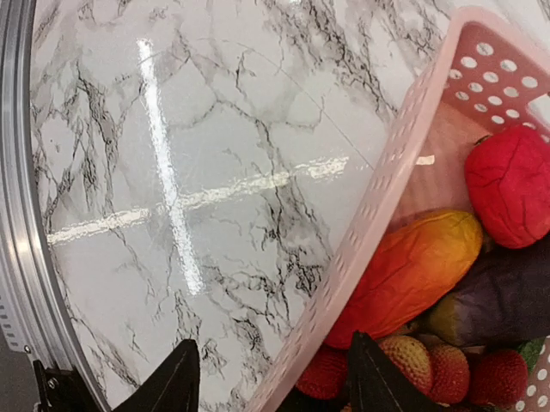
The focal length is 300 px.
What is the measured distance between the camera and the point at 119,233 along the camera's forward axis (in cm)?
19.5

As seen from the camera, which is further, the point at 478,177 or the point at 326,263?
the point at 326,263

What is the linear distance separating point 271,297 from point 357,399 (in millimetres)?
106

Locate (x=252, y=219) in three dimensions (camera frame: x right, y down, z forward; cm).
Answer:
(-1.0, 1.0, 18.4)

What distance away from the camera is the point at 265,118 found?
0.590 feet

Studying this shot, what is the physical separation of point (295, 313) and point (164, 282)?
0.092 m

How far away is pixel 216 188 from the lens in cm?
18.5

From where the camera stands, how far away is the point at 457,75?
4.93 inches

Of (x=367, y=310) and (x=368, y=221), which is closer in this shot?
(x=368, y=221)

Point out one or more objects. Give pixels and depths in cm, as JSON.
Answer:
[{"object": "pink basket", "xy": [404, 146], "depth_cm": 9.5}]

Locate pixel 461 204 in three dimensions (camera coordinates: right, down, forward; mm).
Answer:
(126, 1, 165)

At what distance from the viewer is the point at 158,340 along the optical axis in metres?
0.197

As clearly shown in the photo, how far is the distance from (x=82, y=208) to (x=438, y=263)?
23.8cm

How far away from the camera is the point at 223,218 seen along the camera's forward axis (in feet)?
0.609

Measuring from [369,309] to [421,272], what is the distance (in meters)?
0.030

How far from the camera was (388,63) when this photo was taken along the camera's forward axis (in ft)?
0.555

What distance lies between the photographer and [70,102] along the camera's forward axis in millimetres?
195

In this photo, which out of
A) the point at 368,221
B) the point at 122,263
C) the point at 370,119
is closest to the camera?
the point at 368,221
